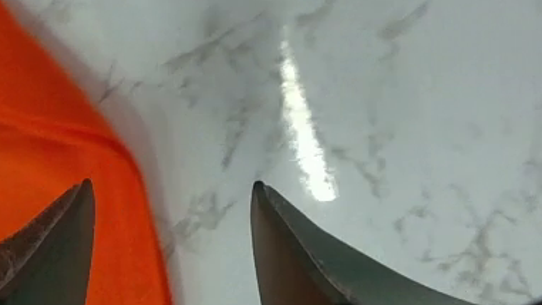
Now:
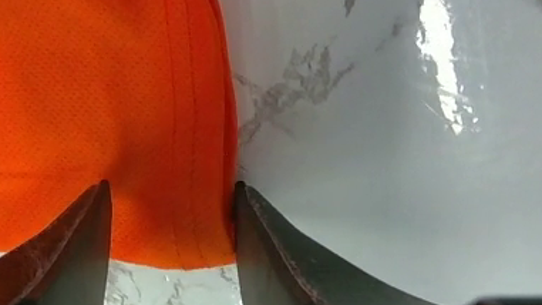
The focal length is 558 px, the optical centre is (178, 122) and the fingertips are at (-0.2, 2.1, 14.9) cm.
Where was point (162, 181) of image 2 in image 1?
[111, 297]
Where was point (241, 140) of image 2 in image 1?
[164, 261]
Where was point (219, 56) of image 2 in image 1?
[144, 206]
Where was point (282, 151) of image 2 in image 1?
[192, 266]
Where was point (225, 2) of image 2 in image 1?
[144, 169]
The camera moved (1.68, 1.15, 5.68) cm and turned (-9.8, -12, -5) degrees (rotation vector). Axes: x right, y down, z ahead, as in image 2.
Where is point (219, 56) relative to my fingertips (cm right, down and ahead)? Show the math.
Match in image 1: (144, 206)
Lens distortion: small
Without the rotation = (144, 206) rotated by (9.8, 12, 5) degrees = (258, 112)
Shift in y = 112 - 56 = 56 px
Pixels from centre = 112 - 122 = -10 px
Depth = (focal length * move down - pixels from centre * move ahead) / shift = (558 * 1.15 - (-10) * 5.68) / 56 = (641.7 - (-56.8)) / 56 = 698.5 / 56 = 12.5 cm
Right of the camera = (x - centre x) * depth / focal length = (219 - 178) * 12.5 / 558 = 0.9 cm
Down from the camera = (y - centre y) * depth / focal length = (56 - 122) * 12.5 / 558 = -1.5 cm
Offset = (right, down, depth) - fingertips = (0.9, -1.5, 12.5) - (-0.2, 2.1, 14.9) = (1.1, -3.6, -2.4) cm
Between the fingers? no
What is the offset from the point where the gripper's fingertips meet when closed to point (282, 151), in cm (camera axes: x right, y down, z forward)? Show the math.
Match in image 1: (192, 266)
Lens distortion: small
Without the rotation = (192, 266) rotated by (9.8, 12, 5) degrees = (301, 175)
Shift in y = 175 - 151 = 24 px
Pixels from centre = 175 - 122 = 53 px
Depth = (focal length * move down - pixels from centre * move ahead) / shift = (558 * 1.15 - 53 * 5.68) / 24 = (641.7 - 301.04) / 24 = 340.66 / 24 = 14.2 cm
Right of the camera = (x - centre x) * depth / focal length = (282 - 178) * 14.2 / 558 = 2.6 cm
Down from the camera = (y - centre y) * depth / focal length = (151 - 122) * 14.2 / 558 = 0.7 cm
Offset = (right, down, depth) - fingertips = (2.6, 0.7, 14.2) - (-0.2, 2.1, 14.9) = (2.8, -1.4, -0.7) cm
Between the fingers? maybe
